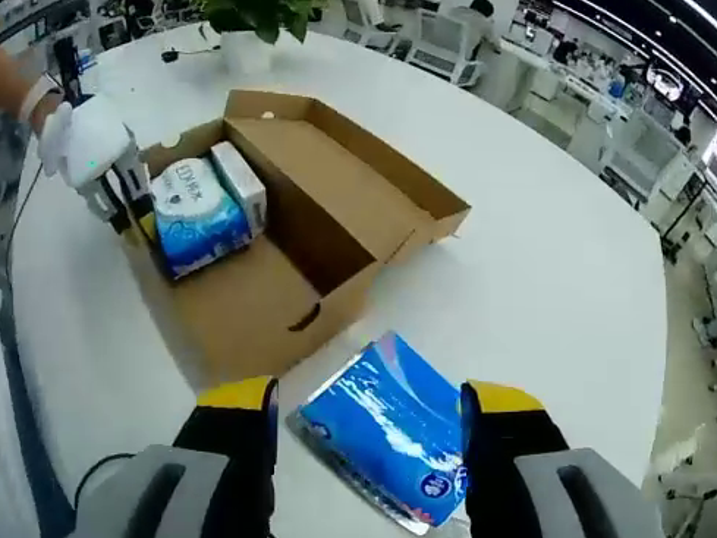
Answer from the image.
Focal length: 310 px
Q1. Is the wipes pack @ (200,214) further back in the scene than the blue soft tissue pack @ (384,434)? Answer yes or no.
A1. yes

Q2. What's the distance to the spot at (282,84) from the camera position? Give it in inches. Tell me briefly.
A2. The estimated depth of the spot at (282,84) from the camera is 24.9 inches.

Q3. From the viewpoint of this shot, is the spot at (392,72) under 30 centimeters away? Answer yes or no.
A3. no

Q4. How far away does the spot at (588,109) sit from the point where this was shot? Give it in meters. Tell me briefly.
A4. In this image, the depth of the spot at (588,109) is roughly 1.897 meters.

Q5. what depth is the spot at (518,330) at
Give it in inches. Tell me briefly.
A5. Seen from the camera, the spot at (518,330) lies at a depth of 12.8 inches.

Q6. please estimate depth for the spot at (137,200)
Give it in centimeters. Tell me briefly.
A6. Seen from the camera, the spot at (137,200) lies at a depth of 26.3 centimeters.

